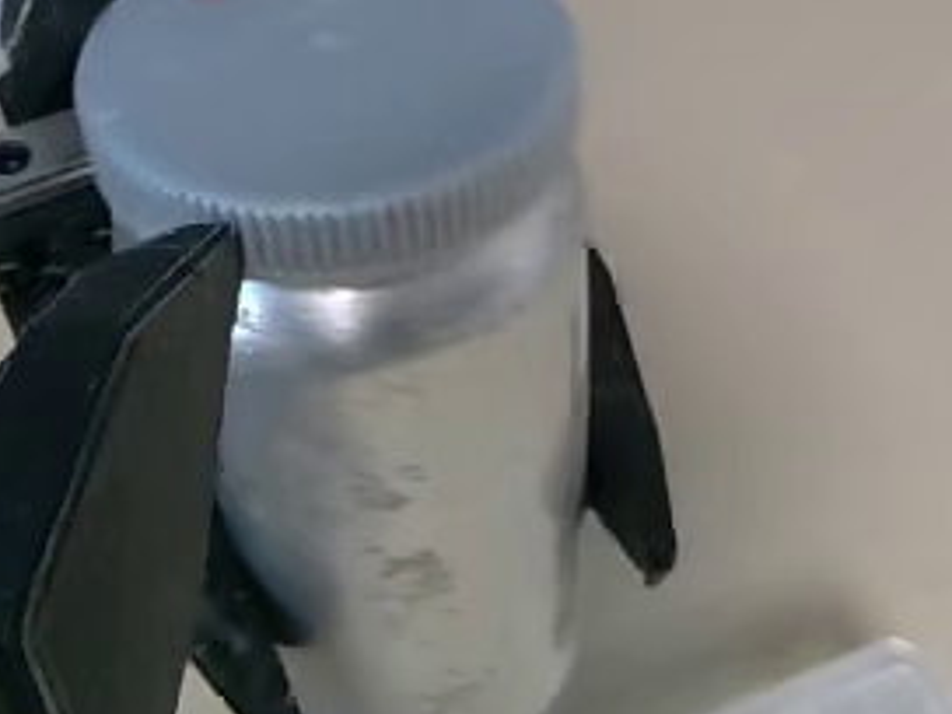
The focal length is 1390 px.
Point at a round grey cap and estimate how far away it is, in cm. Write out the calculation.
Location: (344, 85)
Endpoints: (84, 134), (576, 58)
Apparent size = sqrt((576 - 84)**2 + (134 - 58)**2) = 498 px
Real size ~ 5.0 cm
Depth = focal length * real size / apparent size = 1390 * 5.0 / 498 = 14.0 cm
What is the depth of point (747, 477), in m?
0.369
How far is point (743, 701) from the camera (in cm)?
32.4
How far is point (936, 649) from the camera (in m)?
0.334
